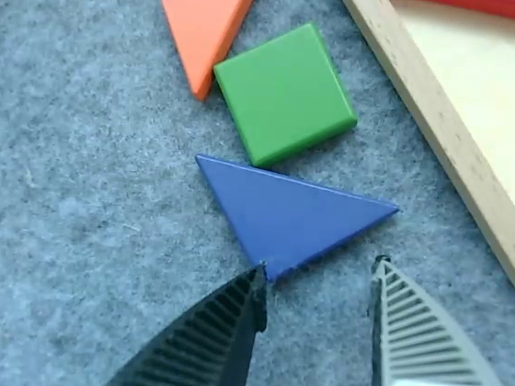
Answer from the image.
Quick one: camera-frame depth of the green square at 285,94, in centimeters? I'd say 12.7 cm.
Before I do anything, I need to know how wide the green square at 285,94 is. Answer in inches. I'd estimate 1.4 in.
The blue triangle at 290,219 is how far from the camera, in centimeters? Around 12.4 cm.
